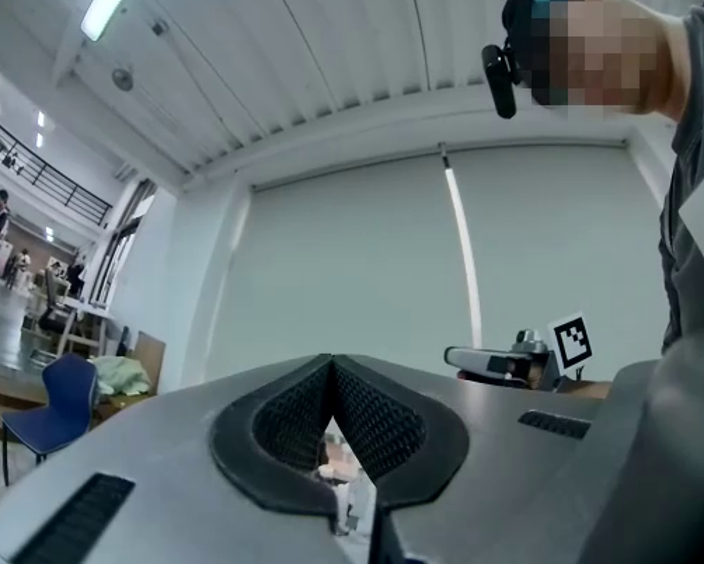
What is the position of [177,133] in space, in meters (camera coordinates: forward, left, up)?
(1.342, 1.706, 1.420)

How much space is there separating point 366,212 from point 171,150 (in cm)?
226.2

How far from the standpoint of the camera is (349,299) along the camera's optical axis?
1.219 metres

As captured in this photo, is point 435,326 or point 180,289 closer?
point 435,326

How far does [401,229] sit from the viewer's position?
1245 millimetres

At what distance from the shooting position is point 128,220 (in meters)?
3.120

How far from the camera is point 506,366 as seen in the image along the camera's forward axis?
0.223 m

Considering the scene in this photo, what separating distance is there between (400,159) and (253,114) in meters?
1.278

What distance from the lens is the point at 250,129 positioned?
1.444 meters

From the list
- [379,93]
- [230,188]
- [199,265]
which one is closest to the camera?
[379,93]

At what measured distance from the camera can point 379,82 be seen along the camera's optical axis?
43.16 inches

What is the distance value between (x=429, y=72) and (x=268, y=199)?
1.635 m

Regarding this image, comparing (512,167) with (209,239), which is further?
(209,239)

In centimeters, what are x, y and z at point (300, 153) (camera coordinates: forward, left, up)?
(148.9, 40.3, 104.5)

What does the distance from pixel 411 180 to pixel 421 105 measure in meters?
0.529

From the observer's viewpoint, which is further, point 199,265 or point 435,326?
point 199,265

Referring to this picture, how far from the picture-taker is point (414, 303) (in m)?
1.111

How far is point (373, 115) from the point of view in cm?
121.1

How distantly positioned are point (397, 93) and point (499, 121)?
767mm

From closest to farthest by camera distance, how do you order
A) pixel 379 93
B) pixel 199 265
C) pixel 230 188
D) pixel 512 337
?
1. pixel 512 337
2. pixel 379 93
3. pixel 199 265
4. pixel 230 188

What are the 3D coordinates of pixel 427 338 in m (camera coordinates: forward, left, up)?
(1.046, -0.374, -0.287)

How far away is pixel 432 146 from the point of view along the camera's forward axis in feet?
4.388

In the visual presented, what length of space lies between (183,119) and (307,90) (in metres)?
1.233
